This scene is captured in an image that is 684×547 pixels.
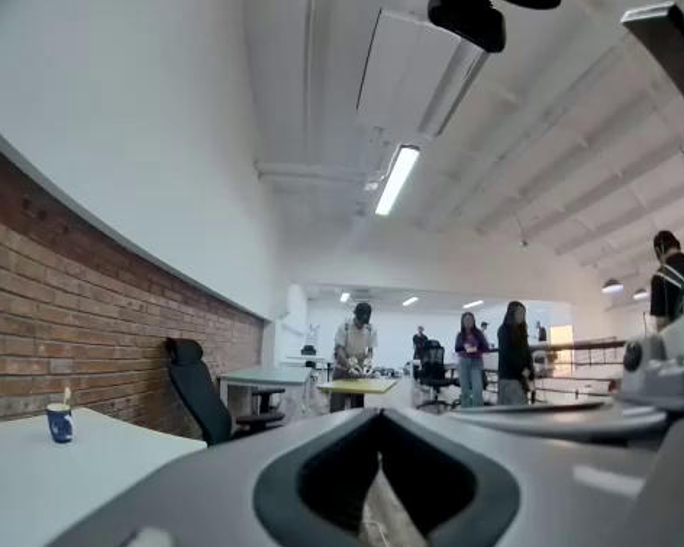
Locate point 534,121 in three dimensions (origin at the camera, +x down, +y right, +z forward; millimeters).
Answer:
(-1759, 1995, 1623)

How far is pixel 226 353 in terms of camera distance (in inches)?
75.50

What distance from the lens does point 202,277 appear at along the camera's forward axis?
1334 mm

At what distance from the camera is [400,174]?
220.4 centimetres

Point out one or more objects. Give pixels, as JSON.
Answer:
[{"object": "thin toothbrush", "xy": [65, 398]}]

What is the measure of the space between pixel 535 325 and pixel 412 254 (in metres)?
3.624

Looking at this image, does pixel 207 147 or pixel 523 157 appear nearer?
pixel 207 147

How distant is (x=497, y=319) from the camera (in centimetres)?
421.0

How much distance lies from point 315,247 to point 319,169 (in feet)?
5.784

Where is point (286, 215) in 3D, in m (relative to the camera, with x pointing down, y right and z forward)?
(-0.968, -0.931, 3.628)

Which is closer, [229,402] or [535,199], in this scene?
[229,402]

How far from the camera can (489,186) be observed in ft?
8.847

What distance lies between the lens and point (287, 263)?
370.7cm

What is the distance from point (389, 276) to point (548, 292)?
12.612 feet

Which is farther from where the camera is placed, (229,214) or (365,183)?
(365,183)

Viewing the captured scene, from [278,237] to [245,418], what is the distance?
2.957 metres

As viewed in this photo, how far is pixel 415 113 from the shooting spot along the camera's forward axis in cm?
149.7

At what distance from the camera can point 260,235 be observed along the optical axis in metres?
2.530
